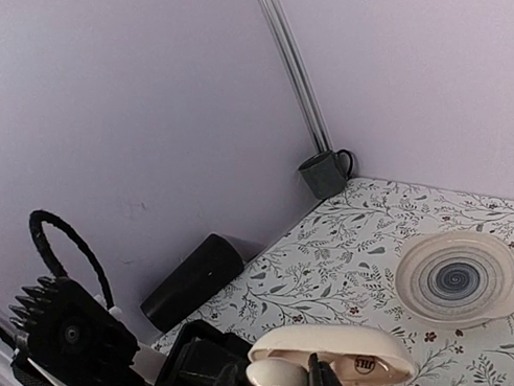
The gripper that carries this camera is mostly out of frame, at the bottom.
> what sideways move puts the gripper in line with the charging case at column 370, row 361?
Right by 2.8 centimetres.
